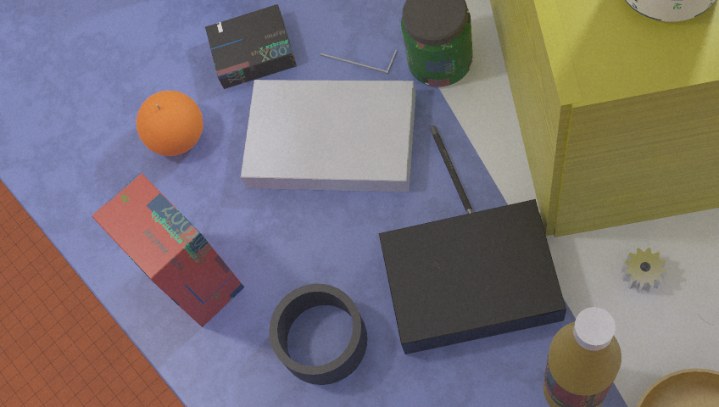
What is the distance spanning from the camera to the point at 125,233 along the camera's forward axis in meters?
0.889

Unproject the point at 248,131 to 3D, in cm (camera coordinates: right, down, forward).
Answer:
(-12.3, -7.9, 106.6)

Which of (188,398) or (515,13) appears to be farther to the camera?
(188,398)

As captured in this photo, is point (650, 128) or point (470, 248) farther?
point (470, 248)

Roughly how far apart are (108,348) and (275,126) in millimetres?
1071

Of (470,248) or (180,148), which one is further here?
(180,148)

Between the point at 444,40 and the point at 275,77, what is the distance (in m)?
0.225

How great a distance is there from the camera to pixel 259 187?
1.070 m

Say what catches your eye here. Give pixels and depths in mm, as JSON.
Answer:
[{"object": "pen", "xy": [451, 170], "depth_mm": 1042}, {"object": "box", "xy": [471, 276], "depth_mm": 956}]

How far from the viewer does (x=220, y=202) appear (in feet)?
3.520

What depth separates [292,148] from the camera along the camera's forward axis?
3.448 ft

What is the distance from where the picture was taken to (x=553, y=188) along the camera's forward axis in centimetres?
89.2

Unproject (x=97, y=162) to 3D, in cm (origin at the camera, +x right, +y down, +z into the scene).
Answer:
(-30.4, -4.8, 111.4)

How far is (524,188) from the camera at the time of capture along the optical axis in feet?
3.377

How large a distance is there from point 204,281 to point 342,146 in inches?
8.44

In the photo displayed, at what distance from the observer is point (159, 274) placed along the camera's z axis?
0.875 meters

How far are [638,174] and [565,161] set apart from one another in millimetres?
92

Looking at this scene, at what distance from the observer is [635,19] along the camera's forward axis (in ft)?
2.505
